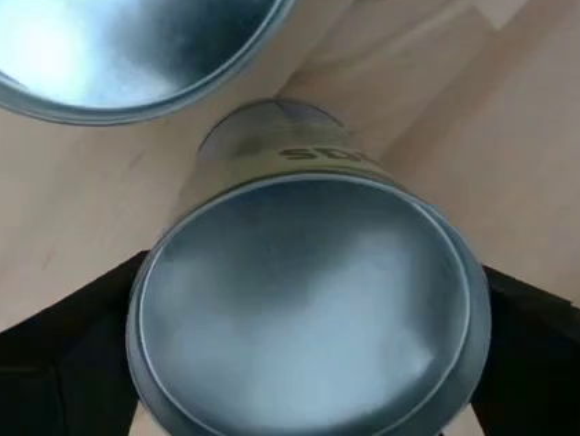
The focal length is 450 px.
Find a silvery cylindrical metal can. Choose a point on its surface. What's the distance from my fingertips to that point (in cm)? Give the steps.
Where the fingertips would meet: at (302, 267), depth ≈ 10.9 cm
Silvery cylindrical metal can: at (309, 327), depth ≈ 8.2 cm
Forward = object depth − fingertip depth = 8.2 − 10.9 = -2.7 cm
Right of the fingertips ≈ -0.1 cm
Down from the fingertips ≈ 0.7 cm
Distance = √(forward² + right² + down²) = √((-2.7)² + (-0.1)² + 0.7²) = 2.8 cm
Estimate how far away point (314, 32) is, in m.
0.154
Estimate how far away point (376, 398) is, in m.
0.087
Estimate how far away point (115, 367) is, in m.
0.078
